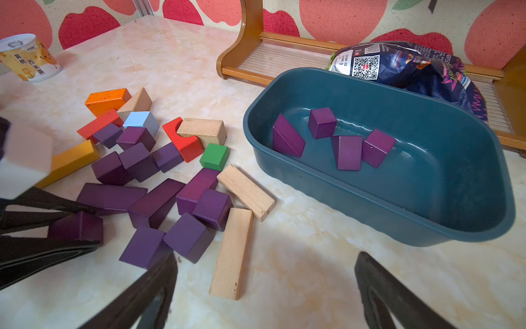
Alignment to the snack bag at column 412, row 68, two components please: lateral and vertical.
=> 7.5 in right, 3.1 in up
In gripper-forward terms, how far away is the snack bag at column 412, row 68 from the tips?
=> Approx. 7.9 in
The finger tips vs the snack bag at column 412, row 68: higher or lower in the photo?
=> Lower
